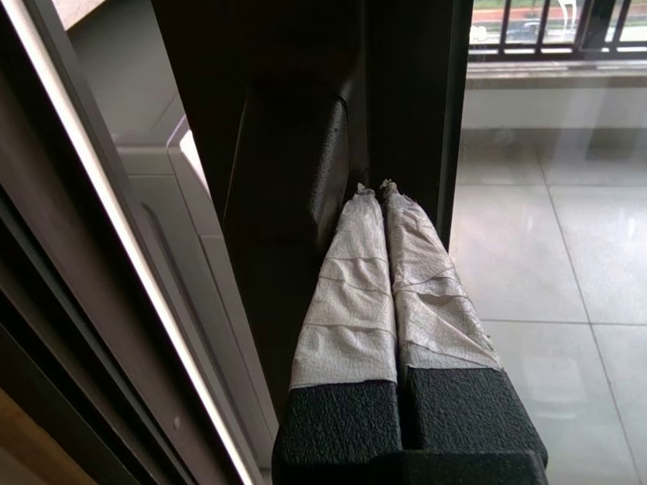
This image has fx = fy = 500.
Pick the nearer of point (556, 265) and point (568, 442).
Point (568, 442)
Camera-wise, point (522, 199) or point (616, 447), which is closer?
Point (616, 447)
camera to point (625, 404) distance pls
111.6 centimetres
